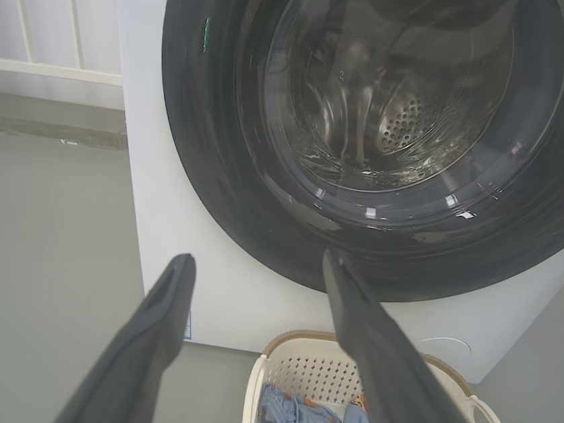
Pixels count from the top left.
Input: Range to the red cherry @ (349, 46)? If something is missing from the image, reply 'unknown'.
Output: unknown
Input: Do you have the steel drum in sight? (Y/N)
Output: Y
